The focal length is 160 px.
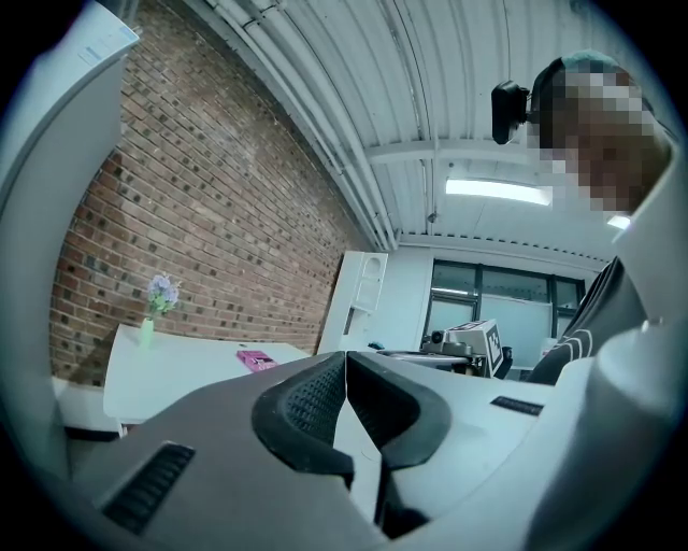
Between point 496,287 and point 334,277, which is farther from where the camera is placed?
point 496,287

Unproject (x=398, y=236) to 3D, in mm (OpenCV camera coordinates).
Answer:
(1133, -785, 3311)

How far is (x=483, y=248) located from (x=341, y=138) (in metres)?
3.28

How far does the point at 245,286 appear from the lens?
1101 mm

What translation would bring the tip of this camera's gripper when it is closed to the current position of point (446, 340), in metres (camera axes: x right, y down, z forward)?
(0.141, 0.046, 0.096)

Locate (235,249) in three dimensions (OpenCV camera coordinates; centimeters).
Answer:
(-75.6, -16.7, 100.1)

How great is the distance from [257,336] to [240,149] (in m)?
1.45

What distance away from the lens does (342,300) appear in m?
2.00

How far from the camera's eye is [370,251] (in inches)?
130.82

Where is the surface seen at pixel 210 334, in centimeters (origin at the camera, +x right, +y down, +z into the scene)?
(-90.1, 40.9, 86.7)

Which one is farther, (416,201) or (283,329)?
(416,201)

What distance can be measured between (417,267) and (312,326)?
2.44 metres

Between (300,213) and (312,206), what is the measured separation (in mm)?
205

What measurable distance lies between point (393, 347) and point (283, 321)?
2240mm

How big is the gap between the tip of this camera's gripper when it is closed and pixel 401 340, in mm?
3171

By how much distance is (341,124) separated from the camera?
1120 millimetres

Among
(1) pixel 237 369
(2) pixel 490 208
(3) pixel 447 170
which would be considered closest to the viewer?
(1) pixel 237 369

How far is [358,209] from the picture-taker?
2334 millimetres

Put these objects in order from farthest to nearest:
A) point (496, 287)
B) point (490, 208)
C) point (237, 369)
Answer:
point (496, 287) → point (490, 208) → point (237, 369)

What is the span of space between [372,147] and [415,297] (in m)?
2.64

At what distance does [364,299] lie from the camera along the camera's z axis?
192.8 centimetres

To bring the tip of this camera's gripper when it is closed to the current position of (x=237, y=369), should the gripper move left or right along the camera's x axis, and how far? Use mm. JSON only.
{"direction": "left", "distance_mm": 563}

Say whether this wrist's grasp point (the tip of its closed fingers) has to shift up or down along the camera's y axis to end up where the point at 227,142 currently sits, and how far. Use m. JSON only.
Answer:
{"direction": "up", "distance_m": 0.928}

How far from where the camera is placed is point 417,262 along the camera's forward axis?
324.1 cm

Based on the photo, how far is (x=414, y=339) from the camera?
279.2cm

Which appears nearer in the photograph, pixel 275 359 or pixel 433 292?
pixel 275 359

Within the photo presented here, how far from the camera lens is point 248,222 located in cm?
105.6
